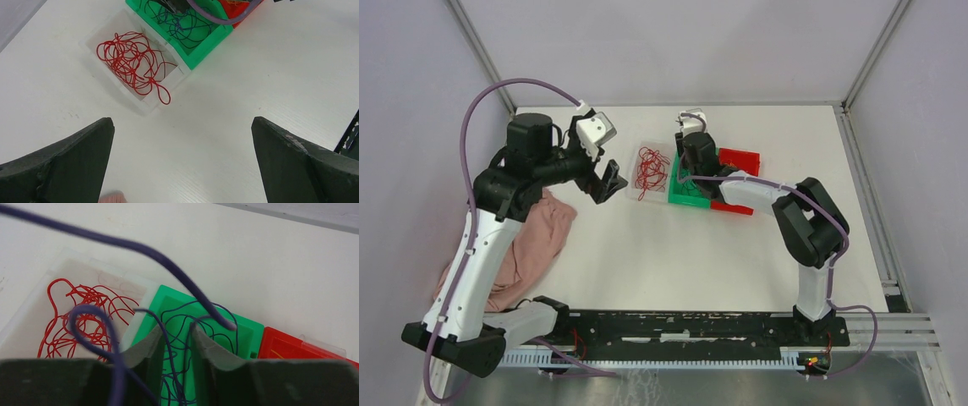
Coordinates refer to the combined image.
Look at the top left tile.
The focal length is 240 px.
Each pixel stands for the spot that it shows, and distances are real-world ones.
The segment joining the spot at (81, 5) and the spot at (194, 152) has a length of 42.7 cm.
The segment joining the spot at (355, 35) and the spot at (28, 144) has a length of 70.8 cm.
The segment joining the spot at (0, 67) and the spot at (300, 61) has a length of 65.7 cm.
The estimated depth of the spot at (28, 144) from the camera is 51.1 cm.
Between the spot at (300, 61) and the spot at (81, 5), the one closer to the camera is the spot at (300, 61).
